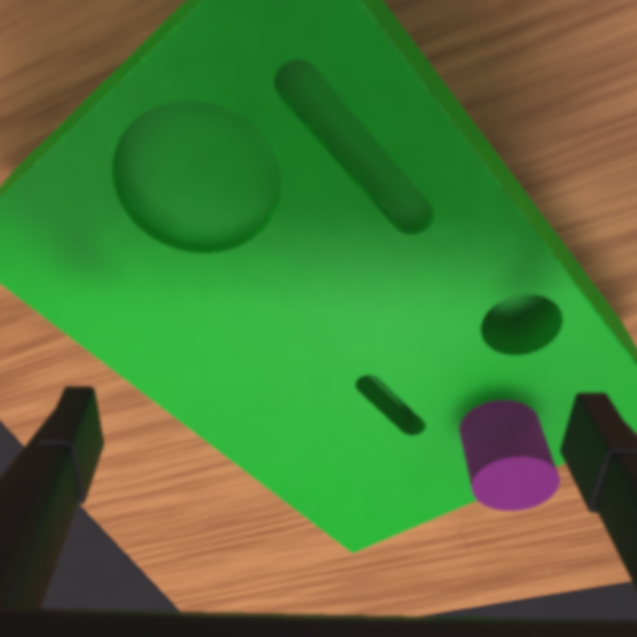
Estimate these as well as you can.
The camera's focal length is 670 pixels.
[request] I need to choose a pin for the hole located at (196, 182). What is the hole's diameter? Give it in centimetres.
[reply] 4.1 centimetres
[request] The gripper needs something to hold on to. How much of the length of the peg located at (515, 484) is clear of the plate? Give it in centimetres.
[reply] 2.1 centimetres
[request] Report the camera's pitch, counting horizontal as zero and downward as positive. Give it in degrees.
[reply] 51°
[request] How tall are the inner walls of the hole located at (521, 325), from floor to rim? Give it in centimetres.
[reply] 1.6 centimetres
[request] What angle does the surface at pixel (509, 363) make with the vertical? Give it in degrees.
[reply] 89°
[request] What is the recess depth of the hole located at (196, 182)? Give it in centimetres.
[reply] 0.4 centimetres
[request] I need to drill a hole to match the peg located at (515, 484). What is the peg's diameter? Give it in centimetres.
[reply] 2.4 centimetres
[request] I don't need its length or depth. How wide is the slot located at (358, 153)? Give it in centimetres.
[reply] 1.0 centimetres
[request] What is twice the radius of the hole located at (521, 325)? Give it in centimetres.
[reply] 2.1 centimetres
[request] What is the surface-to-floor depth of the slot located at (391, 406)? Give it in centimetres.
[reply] 1.1 centimetres
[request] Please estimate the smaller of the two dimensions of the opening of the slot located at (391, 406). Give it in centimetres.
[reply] 0.8 centimetres
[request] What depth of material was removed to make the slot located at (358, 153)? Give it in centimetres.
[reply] 0.4 centimetres
